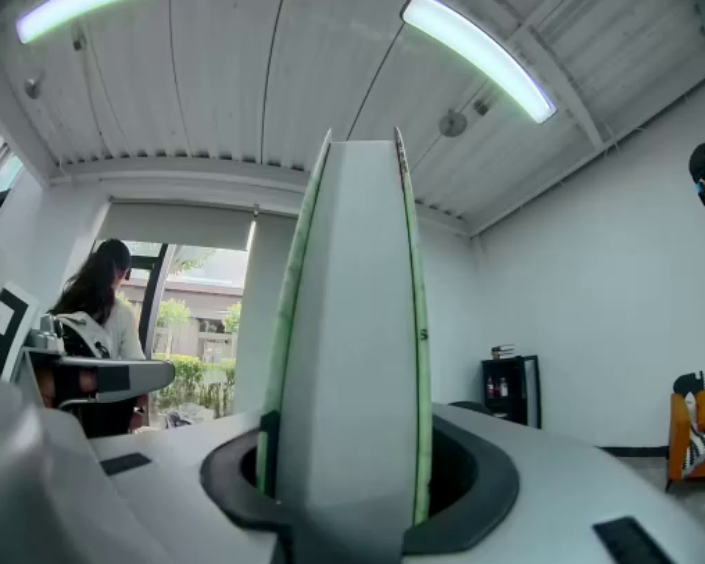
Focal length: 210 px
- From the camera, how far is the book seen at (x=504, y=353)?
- I'd estimate 1.71 m.
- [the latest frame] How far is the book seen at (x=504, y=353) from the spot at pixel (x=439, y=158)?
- Approximately 2.06 m.
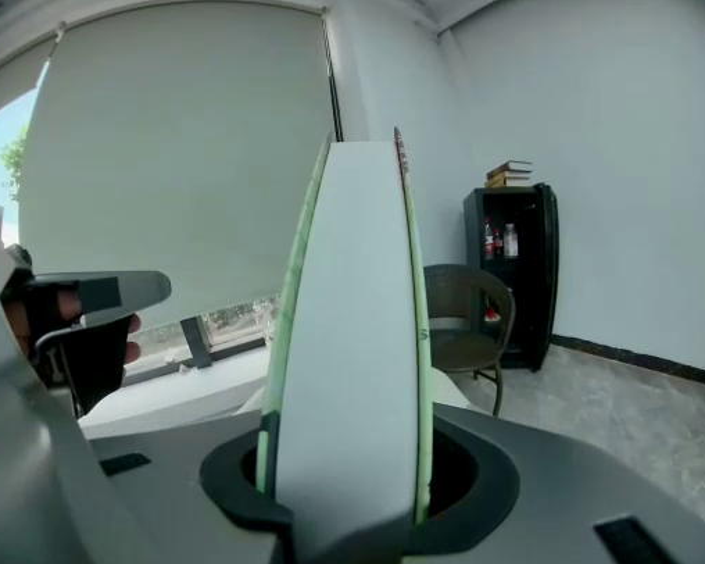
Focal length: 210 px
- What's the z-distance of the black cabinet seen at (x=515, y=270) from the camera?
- About 1.02 m from the camera.
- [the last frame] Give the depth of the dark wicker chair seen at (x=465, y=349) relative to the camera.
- Approximately 0.72 m.
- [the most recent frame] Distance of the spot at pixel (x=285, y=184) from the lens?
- Its depth is about 0.98 m.
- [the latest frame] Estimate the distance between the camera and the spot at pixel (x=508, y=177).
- That's 0.87 m.
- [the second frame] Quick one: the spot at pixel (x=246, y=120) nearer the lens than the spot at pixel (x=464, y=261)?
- Yes
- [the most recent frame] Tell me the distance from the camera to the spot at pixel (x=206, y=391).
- Close to 0.66 m.
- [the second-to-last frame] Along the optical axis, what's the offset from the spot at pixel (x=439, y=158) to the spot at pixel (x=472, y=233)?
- 0.83 m more distance.
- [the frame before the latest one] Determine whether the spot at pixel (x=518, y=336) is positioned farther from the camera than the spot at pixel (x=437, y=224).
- No
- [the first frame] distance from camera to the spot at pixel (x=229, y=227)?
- 1.92 m or so.
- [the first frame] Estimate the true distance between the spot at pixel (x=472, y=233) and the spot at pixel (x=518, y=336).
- Roughly 1.54 m in a straight line.
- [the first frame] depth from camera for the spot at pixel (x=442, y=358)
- Roughly 1.96 m from the viewpoint.
